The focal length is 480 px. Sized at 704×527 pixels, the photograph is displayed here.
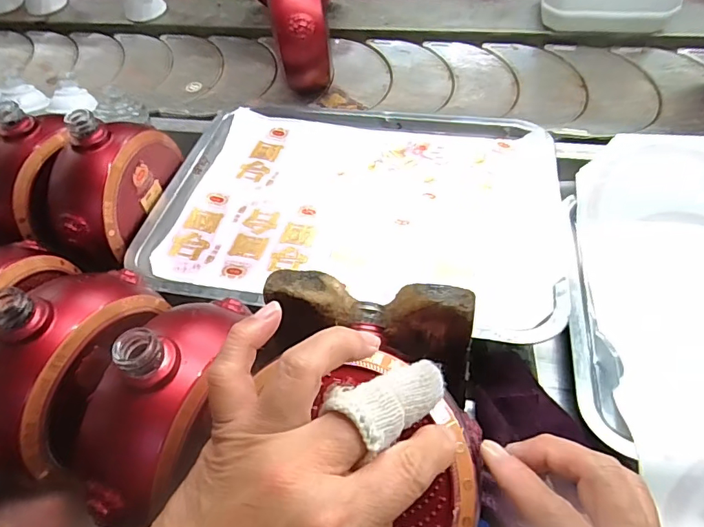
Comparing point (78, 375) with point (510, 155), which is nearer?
point (78, 375)

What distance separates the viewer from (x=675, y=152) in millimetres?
466

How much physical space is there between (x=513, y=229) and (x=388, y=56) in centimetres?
34.6

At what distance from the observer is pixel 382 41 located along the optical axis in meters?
0.64

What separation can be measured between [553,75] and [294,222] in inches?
15.00

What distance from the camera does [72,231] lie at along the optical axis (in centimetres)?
37.1

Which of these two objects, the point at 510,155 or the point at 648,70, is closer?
the point at 510,155

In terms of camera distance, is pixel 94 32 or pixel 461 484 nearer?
pixel 461 484

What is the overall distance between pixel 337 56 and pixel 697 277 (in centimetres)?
48.1

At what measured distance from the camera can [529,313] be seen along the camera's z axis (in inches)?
13.35

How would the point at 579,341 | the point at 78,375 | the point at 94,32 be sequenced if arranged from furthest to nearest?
the point at 94,32
the point at 579,341
the point at 78,375

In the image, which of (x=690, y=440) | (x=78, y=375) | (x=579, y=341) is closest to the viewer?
(x=78, y=375)

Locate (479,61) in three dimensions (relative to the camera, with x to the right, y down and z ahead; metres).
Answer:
(0.161, -0.256, 0.602)

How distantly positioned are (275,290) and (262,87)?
0.42 meters

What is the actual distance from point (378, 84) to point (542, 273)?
35.3 centimetres

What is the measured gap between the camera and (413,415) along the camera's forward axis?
8.15 inches

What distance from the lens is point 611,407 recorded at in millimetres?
353

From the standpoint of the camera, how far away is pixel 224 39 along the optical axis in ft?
2.23

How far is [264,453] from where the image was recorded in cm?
18.0

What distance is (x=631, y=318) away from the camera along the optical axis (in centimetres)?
40.5

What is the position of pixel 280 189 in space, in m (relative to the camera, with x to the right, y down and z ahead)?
(-0.069, -0.072, 0.461)

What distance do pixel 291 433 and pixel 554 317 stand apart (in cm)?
22.4

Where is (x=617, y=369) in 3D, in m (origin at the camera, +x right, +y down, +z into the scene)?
(0.207, 0.083, 0.373)
